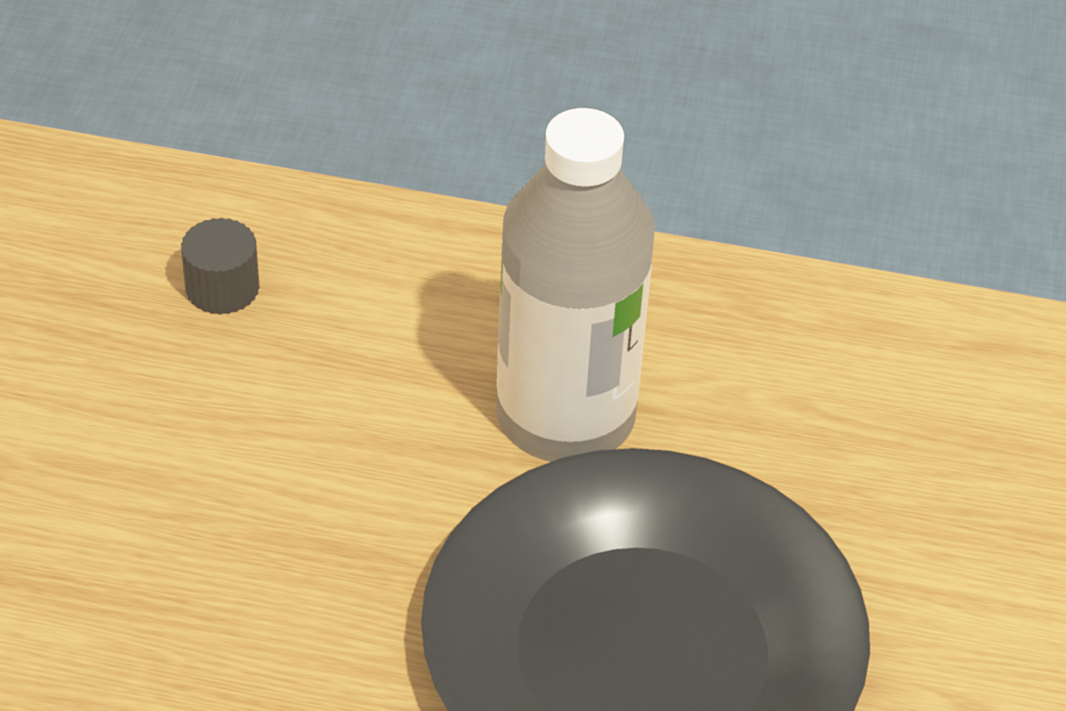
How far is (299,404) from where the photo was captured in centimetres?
106.5

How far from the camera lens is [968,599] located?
1.008 metres

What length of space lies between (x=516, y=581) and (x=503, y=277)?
12.4cm

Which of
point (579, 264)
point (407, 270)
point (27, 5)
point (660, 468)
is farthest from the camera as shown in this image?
point (27, 5)

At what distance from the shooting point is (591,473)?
102.1 centimetres

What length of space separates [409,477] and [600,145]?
0.601 feet

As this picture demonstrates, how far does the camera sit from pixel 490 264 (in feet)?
3.692

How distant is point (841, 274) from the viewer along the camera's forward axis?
1129 mm

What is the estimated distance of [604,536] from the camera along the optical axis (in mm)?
1015

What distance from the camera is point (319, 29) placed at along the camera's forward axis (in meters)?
2.491

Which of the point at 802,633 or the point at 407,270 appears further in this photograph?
the point at 407,270

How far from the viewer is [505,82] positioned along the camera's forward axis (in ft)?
8.027

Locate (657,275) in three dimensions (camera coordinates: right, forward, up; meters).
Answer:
(0.057, 1.124, 0.037)

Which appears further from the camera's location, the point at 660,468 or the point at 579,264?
the point at 660,468

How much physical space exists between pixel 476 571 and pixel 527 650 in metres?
0.039

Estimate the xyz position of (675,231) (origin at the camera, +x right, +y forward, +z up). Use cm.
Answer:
(13.5, 231.6, 11.8)

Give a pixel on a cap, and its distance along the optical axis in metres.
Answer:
(220, 266), 1.080 metres
